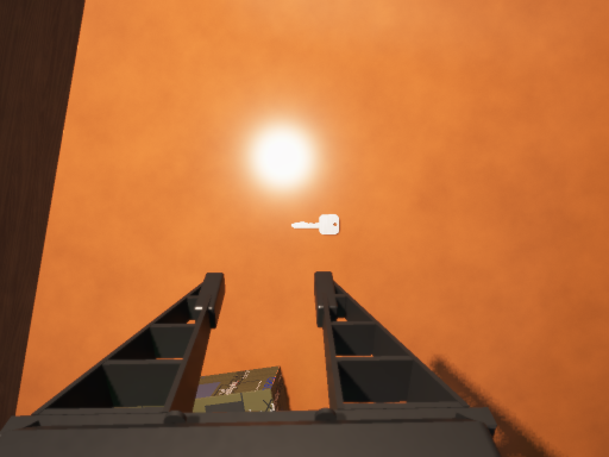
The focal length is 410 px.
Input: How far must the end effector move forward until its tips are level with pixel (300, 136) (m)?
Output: ~0.291 m.
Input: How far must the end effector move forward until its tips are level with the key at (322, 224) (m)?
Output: ~0.248 m.
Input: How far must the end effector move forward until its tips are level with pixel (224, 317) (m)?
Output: ~0.221 m.
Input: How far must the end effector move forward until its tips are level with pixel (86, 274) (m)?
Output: ~0.256 m.
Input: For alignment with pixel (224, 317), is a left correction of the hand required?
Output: Yes.
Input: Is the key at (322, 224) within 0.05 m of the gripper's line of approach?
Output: No.
